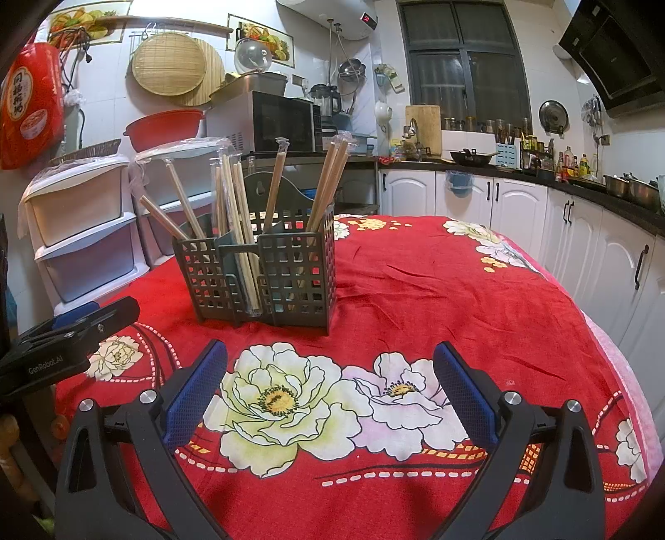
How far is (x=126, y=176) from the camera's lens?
0.520 metres

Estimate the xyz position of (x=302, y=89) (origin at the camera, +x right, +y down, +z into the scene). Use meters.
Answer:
(-0.191, -1.263, 1.414)

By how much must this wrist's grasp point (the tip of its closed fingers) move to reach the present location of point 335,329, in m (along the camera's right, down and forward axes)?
(0.004, 0.021, 0.128)

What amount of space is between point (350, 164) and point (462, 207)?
0.863 metres

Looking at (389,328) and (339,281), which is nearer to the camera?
(389,328)

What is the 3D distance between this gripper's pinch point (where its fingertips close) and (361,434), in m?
0.076

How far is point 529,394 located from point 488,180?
1639 mm

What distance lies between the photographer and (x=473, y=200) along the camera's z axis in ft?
4.750

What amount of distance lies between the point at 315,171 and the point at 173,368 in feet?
5.641

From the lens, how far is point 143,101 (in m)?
0.636

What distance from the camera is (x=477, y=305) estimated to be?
0.255m

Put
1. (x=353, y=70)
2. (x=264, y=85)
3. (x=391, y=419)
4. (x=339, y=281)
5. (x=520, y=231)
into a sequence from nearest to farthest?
(x=391, y=419) < (x=339, y=281) < (x=264, y=85) < (x=520, y=231) < (x=353, y=70)

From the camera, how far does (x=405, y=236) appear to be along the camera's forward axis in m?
0.502

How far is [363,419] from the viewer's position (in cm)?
15.8

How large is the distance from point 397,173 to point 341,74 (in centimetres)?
99.4

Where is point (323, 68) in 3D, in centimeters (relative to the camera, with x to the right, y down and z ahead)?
(-5.2, -159.8, 152.4)

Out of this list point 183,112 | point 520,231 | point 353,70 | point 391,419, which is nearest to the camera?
point 391,419

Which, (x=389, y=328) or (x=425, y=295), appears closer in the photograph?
(x=389, y=328)

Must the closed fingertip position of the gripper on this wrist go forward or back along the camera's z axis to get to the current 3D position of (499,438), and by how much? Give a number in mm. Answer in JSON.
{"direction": "back", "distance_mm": 81}

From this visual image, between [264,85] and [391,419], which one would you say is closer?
[391,419]

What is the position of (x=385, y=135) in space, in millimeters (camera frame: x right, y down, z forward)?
(490, -1221, 1990)

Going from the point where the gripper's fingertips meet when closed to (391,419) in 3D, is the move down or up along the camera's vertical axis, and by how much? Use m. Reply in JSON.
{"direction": "down", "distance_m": 0.066}

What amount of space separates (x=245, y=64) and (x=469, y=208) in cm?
162.3

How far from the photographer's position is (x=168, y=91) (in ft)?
2.236

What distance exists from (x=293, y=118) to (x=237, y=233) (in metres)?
0.930

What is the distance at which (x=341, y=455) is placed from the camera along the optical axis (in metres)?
0.131

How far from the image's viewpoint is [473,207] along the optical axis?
1.468 metres
